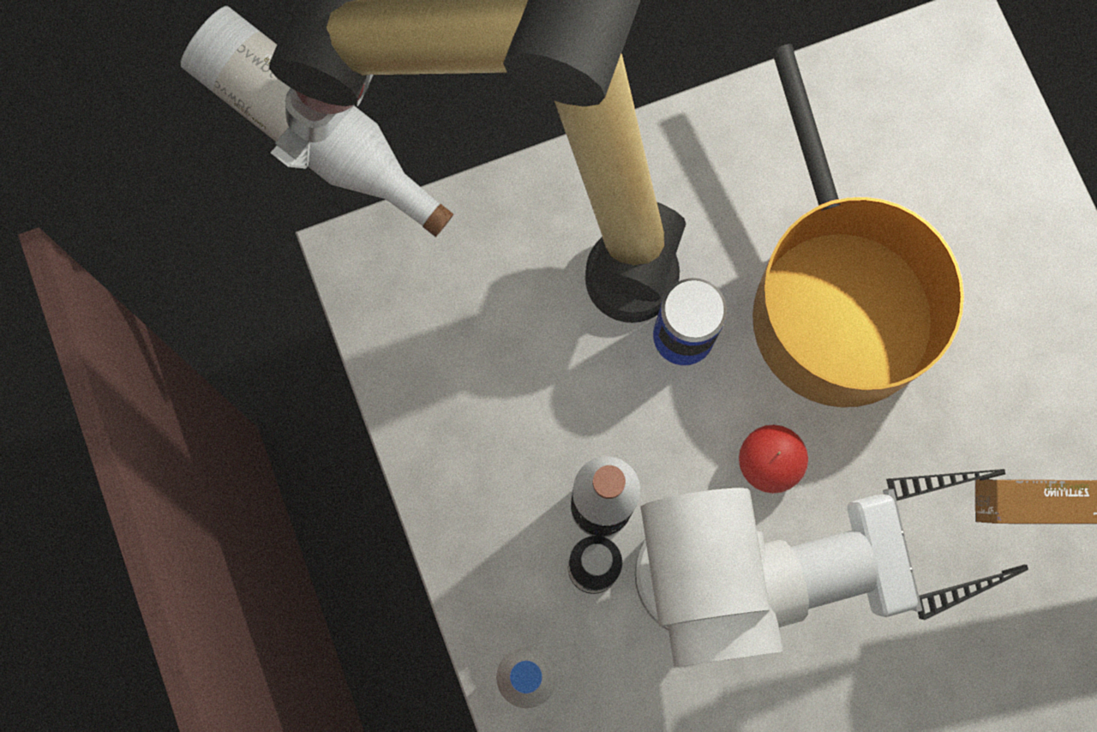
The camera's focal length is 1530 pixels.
| the bottle at x=261, y=100 z-depth | 5 feet. |
| point x=114, y=172 z-depth | 9 feet. |
| point x=1033, y=59 z-depth | 9 feet. |
| point x=897, y=242 z-depth | 5 feet. |
| point x=617, y=125 z-depth | 4 feet. |
| point x=879, y=522 z-depth | 5 feet. |
